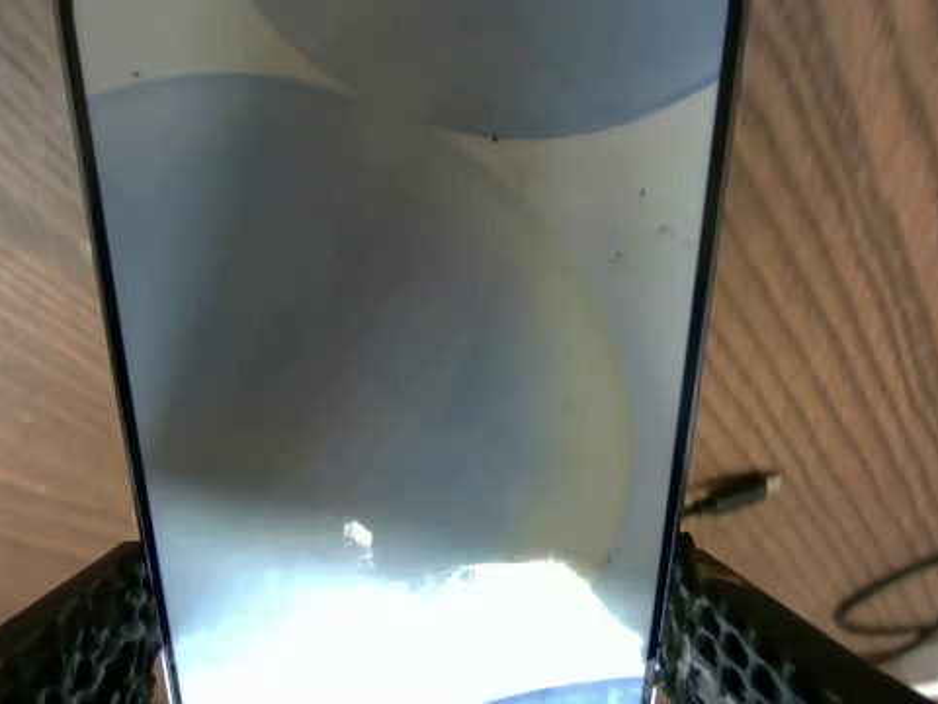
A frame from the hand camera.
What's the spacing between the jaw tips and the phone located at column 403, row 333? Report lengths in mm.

41

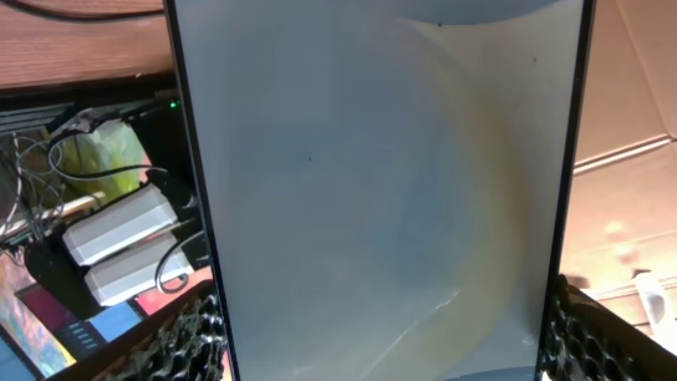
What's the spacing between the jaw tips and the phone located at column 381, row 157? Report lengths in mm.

38

